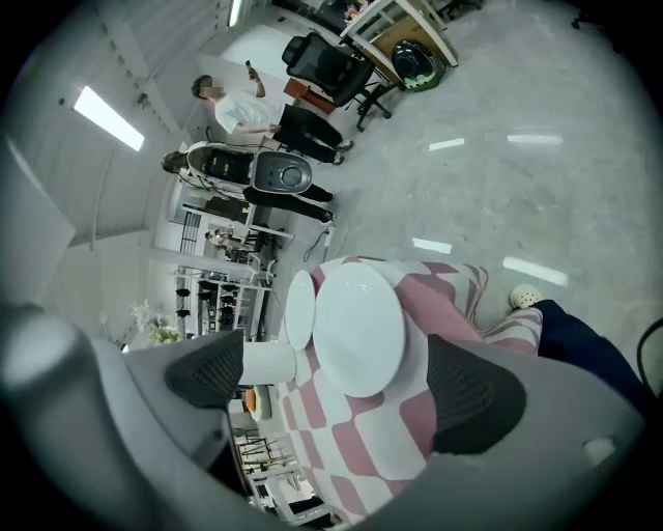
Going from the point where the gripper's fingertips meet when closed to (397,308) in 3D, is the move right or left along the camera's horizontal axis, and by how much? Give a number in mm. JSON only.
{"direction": "right", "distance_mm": 65}

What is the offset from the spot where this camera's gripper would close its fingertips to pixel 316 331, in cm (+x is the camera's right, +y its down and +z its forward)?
(-1.5, 5.1, 11.2)

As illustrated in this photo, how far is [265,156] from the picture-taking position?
0.96 metres

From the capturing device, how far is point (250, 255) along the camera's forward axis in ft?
9.24

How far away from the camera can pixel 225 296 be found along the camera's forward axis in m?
2.52

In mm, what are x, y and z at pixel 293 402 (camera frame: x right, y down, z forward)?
(-81, 302, 260)

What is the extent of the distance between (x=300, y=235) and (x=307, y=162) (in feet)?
4.02

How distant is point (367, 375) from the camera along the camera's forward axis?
0.13 m

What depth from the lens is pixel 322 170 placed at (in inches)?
78.29

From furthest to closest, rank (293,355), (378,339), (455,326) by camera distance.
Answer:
1. (293,355)
2. (378,339)
3. (455,326)

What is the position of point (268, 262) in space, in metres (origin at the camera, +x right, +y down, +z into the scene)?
(-1.274, 0.042, 3.041)

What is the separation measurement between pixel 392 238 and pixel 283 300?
190.7cm

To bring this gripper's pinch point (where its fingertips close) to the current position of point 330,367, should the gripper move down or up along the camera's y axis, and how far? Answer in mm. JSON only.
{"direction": "down", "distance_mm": 83}

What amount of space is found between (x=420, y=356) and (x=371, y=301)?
68 millimetres

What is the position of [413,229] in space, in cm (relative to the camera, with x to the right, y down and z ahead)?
(46.4, -17.6, 81.5)

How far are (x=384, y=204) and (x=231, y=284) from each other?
2763 mm

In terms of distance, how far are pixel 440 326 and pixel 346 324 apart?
0.10 metres

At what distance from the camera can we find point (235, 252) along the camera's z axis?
319.0cm

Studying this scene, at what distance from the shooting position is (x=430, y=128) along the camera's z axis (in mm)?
748

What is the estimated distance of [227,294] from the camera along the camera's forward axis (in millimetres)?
2577

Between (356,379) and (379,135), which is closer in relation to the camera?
(356,379)

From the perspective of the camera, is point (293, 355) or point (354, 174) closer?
point (293, 355)

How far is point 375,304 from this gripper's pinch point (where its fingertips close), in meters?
0.07

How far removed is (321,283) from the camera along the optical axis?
9.78 inches

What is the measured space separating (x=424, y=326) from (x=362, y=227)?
1.12m

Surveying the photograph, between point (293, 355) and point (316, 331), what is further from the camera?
point (293, 355)

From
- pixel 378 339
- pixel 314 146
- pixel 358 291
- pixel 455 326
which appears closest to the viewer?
pixel 455 326
